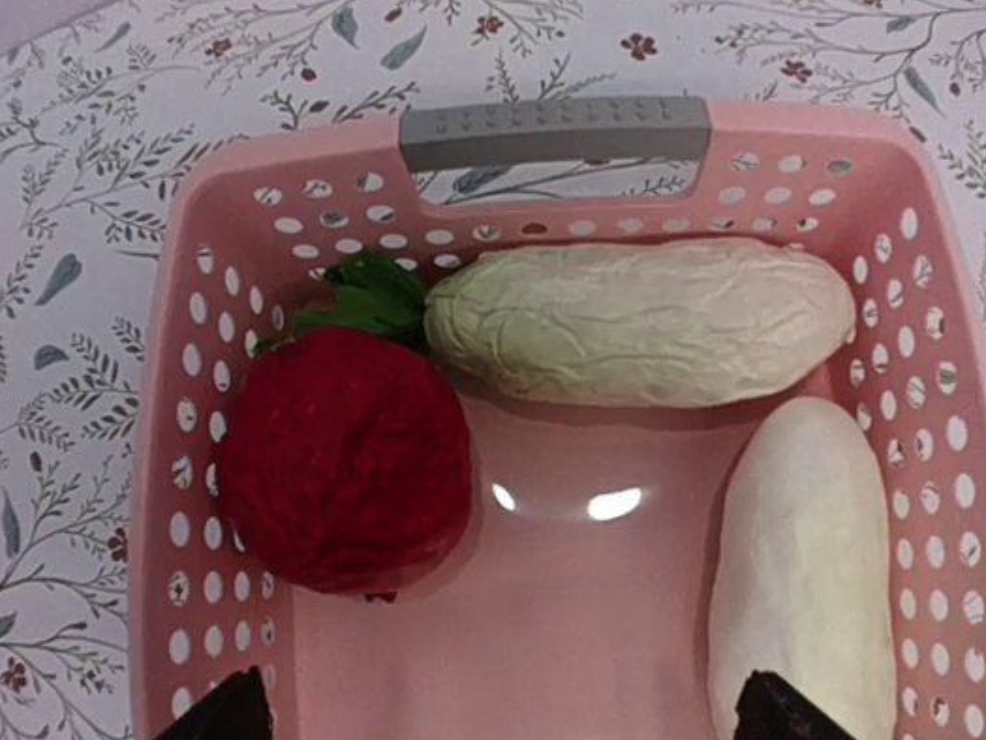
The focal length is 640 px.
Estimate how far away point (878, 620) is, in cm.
14.3
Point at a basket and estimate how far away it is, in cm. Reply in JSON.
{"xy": [958, 416], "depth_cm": 13.4}
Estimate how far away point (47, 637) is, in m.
0.209
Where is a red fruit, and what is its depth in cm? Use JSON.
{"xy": [342, 462], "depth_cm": 14.3}
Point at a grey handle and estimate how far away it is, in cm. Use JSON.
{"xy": [554, 134], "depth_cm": 15.1}
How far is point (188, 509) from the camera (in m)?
0.149
